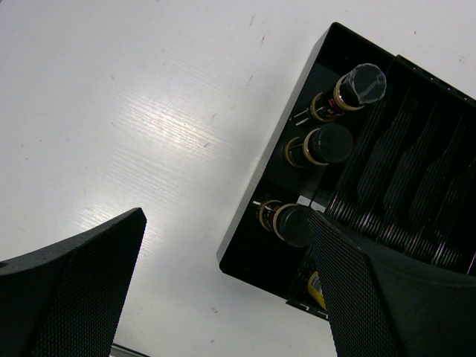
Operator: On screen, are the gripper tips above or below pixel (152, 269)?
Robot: In the photo, the gripper tips are above pixel (152, 269).
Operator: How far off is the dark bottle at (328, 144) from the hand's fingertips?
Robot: Distance is 17.0 centimeters.
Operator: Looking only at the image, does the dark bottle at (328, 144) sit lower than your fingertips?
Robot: No.
